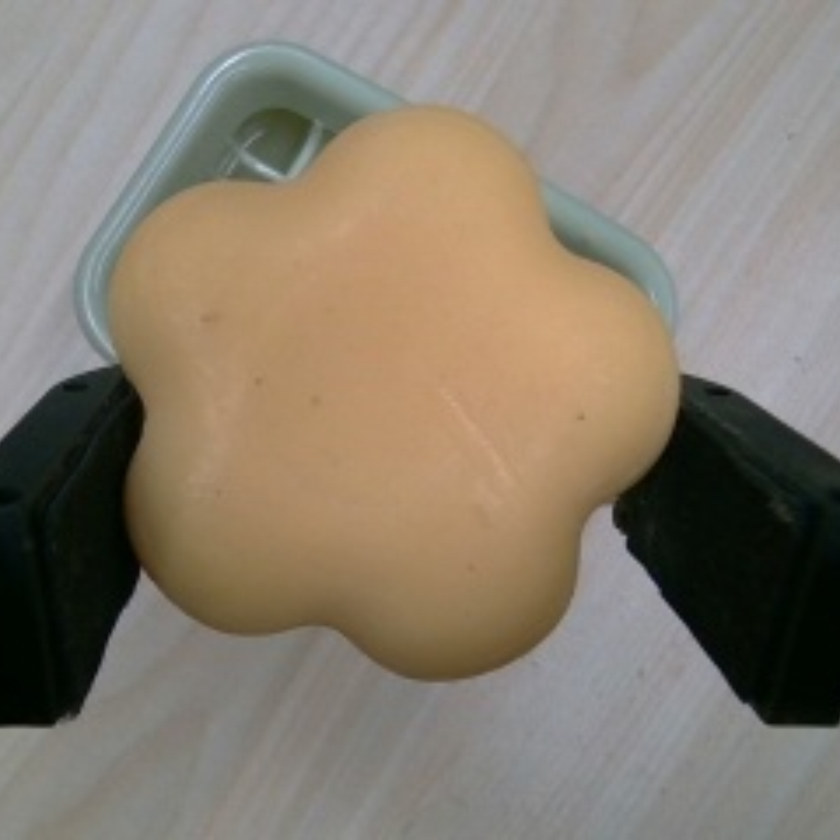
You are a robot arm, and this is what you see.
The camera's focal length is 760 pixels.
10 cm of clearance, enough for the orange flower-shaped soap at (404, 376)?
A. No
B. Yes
B. Yes
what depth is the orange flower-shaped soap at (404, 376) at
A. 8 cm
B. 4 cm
A. 8 cm
